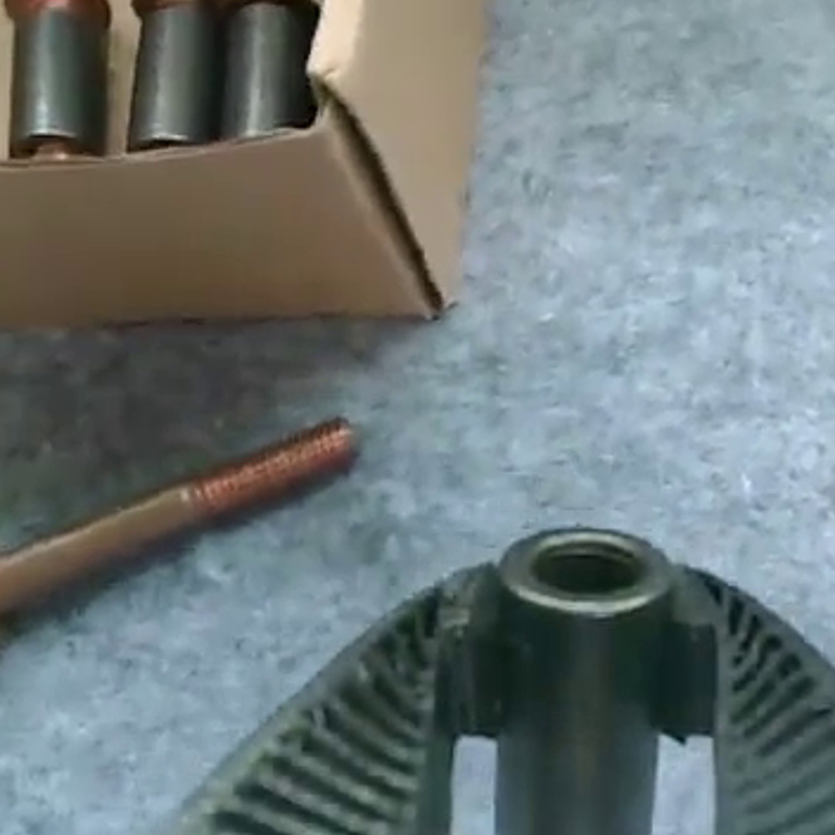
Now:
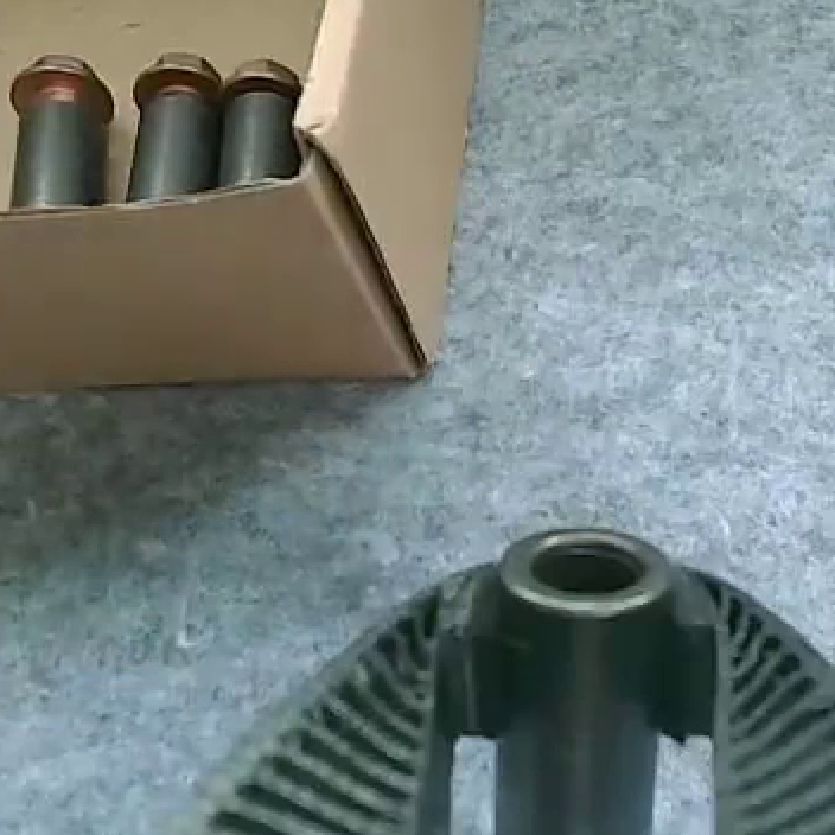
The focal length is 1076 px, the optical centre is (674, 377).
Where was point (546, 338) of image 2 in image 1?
[565, 276]
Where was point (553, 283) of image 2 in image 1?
[573, 217]
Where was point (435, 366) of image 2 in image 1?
[452, 307]
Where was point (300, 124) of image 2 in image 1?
[314, 67]
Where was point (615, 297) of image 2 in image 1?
[636, 234]
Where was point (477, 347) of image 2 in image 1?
[495, 285]
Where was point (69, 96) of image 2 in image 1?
[65, 4]
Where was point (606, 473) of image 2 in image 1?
[625, 422]
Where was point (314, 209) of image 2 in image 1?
[330, 160]
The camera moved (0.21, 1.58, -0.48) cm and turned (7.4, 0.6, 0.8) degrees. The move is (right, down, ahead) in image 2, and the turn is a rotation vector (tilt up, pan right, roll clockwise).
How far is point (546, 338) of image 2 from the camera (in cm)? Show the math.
Same point in image 1: (565, 276)
Lens distortion: small
With the camera's turn undone = (565, 276) rotated by (-7.4, -0.6, -0.8) degrees = (554, 417)
Shift in y = 417 - 338 = 79 px
Pixels from centre = 417 - 377 = 40 px
Depth = (focal length · move down - pixels from centre · move ahead) / shift = (1076 · 1.58 - 40 · (-0.48)) / 79 = (1700.08 - (-19.2)) / 79 = 1719.28 / 79 = 21.8 cm
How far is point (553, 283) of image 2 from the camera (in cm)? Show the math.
Same point in image 1: (573, 217)
Lens distortion: small
With the camera's turn undone = (573, 217) rotated by (-7.4, -0.6, -0.8) degrees = (562, 359)
Shift in y = 359 - 283 = 76 px
Pixels from centre = 359 - 377 = -18 px
Depth = (focal length · move down - pixels from centre · move ahead) / shift = (1076 · 1.58 - (-18) · (-0.48)) / 76 = (1700.08 - 8.64) / 76 = 1691.44 / 76 = 22.3 cm
